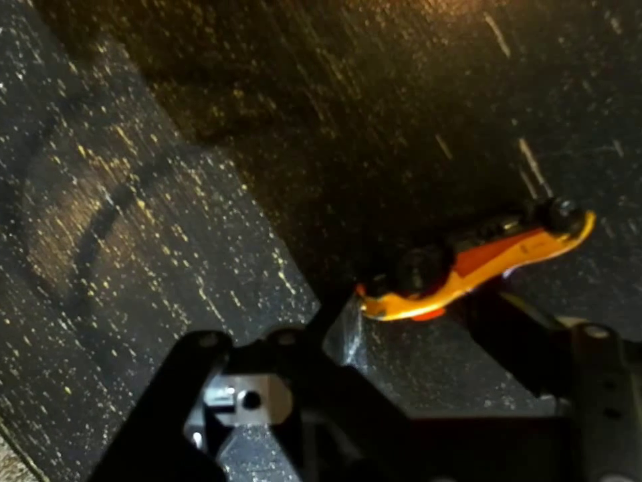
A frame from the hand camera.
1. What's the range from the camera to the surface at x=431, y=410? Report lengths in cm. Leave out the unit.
17.1
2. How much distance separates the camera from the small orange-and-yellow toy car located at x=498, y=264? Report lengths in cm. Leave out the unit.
14.4
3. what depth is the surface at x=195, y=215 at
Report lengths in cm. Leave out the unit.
15.7
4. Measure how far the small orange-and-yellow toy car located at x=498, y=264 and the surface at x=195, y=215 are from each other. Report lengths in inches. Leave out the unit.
3.7
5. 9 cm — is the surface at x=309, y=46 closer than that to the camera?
No.
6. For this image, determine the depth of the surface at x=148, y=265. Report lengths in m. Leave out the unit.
0.158
